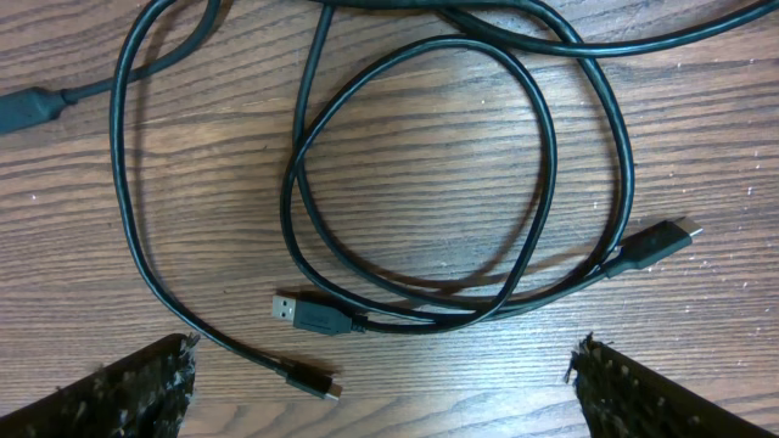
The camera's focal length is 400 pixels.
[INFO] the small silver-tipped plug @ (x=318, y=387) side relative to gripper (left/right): Left
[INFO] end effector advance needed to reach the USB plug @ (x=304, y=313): 8.4 centimetres
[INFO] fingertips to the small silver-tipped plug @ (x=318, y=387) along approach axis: 7.8 centimetres
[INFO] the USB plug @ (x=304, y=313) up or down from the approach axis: Down
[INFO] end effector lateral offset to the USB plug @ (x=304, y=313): 4.2 centimetres to the left
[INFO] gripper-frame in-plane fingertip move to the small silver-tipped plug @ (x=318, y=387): 3.8 centimetres to the left, then 10.0 centimetres down
